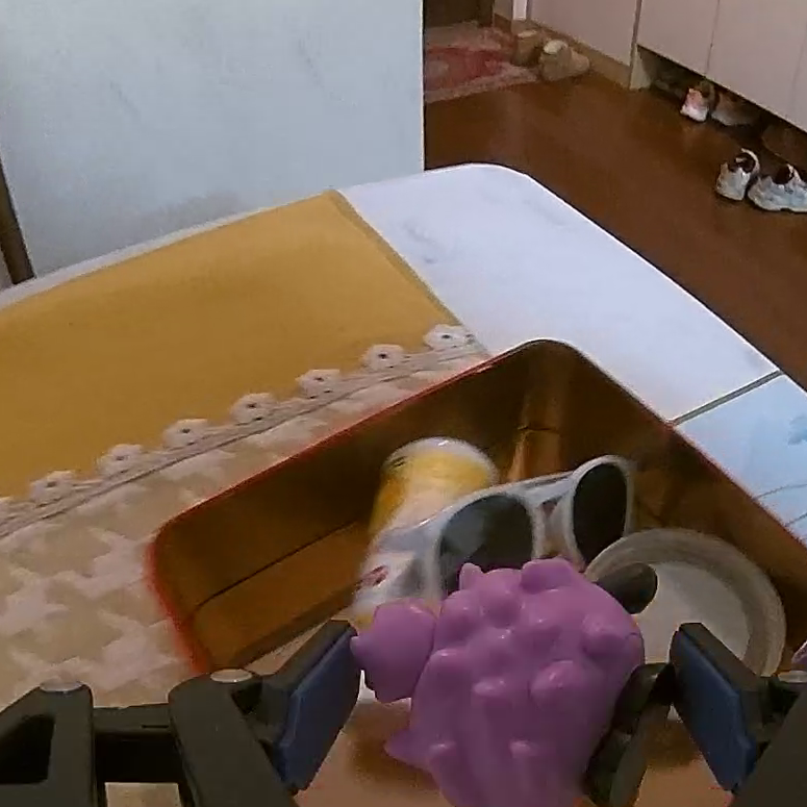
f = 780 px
If the purple spiky toy were spun around to face directly away from the white tape roll, which side of the picture would it be facing, right or left?
=> Left
If you subtract the horizontal image position of the purple spiky toy from that of the white tape roll, measured from the left edge, is the result positive?
=> Yes
Using a depth slice that isolates whichever of the purple spiky toy and the white tape roll is nearer, would the slice exclude the white tape roll?
=> Yes
